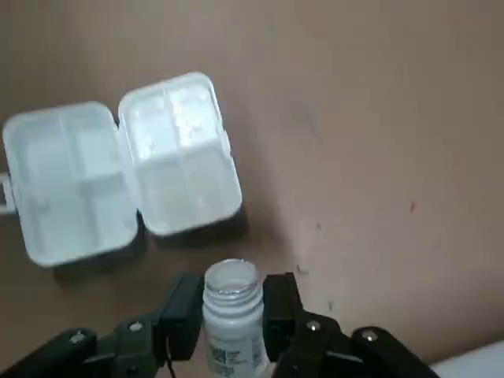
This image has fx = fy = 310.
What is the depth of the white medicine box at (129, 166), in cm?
21.1
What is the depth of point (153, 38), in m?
0.25
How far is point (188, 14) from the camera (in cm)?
24.8
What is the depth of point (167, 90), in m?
0.23
